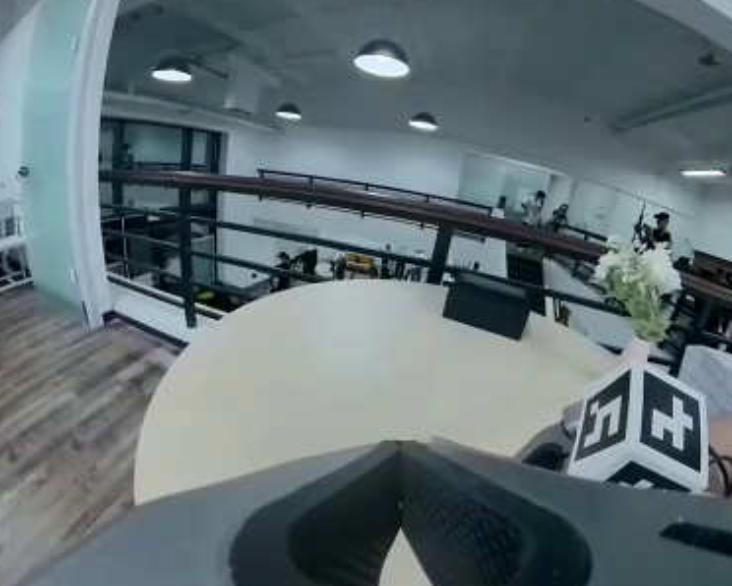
Camera-to-point 408,376 range? A rough figure will do. Answer: 0.5 m
Range to point 585,91? A rough figure will do. Answer: 3.6 m
How far off is point 522,75 from whoever took this picture? A rough figure will do. Answer: 3.8 m
Compute the depth of point 437,323 in camera coordinates. A rough figure will do. Answer: 0.7 m
Which of point 305,71 and point 319,256 is at the front, depth-wise? Answer: point 305,71
Tell me the distance from the viewpoint to point 339,113. A rough figure will do. Answer: 5.4 m
Determine the distance from point 305,71 to point 437,323. A rough figure will do. Answer: 6.3 m
